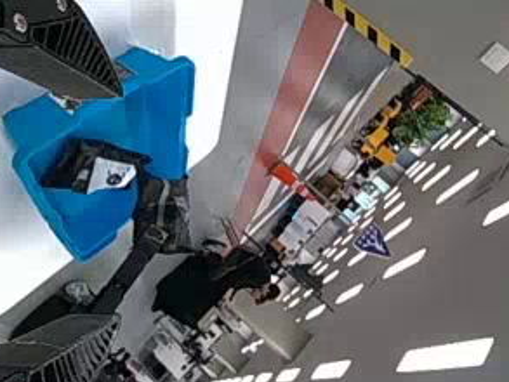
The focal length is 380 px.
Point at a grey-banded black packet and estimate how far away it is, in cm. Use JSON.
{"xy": [96, 167], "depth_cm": 50.1}
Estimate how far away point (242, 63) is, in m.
2.475
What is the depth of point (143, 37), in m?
0.471
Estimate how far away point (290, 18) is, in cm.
254.2
